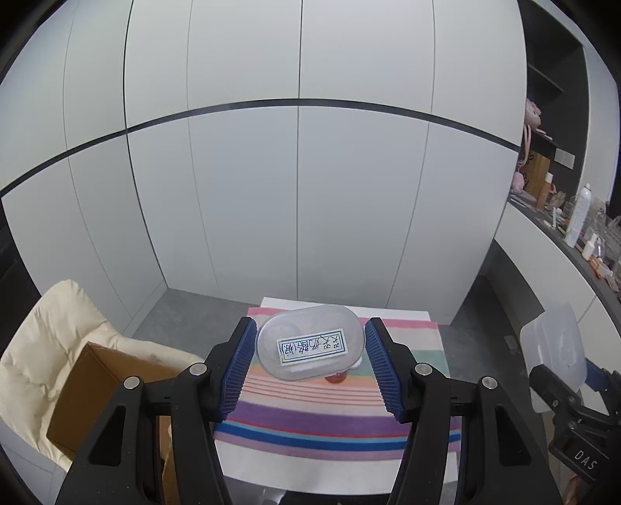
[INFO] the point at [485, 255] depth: 90.3 cm.
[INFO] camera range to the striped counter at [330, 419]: 44.1 cm.
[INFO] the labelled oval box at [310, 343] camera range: 11.0 cm.
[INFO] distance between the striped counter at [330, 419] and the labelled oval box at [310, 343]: 45.1 cm.
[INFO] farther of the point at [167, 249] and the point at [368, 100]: The point at [167, 249].
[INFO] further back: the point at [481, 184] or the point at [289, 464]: The point at [481, 184].
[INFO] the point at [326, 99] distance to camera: 67.6 cm.
